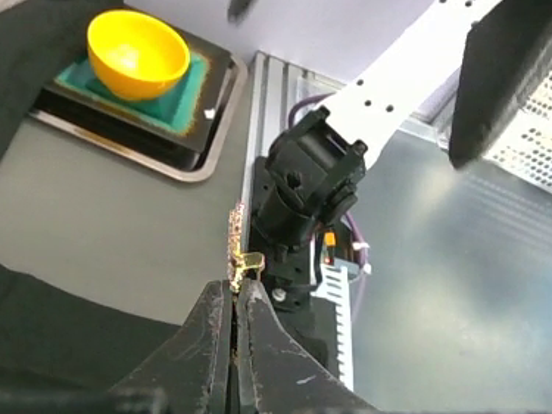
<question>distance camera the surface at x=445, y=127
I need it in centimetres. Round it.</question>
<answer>89 cm</answer>
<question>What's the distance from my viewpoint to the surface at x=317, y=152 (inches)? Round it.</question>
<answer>20 in</answer>
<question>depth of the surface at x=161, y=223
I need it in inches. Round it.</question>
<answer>22 in</answer>
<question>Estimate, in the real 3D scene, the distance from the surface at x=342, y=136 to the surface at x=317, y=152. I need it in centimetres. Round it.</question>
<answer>3 cm</answer>
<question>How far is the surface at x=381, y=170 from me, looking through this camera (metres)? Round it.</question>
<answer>0.77 m</answer>
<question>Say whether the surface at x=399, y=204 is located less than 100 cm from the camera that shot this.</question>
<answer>Yes</answer>
